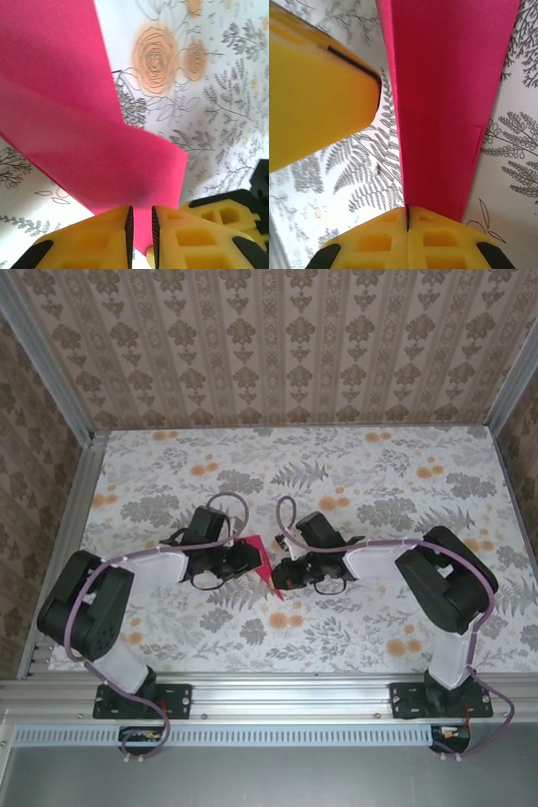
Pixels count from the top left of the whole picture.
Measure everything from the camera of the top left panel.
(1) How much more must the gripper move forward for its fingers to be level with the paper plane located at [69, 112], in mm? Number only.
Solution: 7
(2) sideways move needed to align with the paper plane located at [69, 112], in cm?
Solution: 2.7 to the left
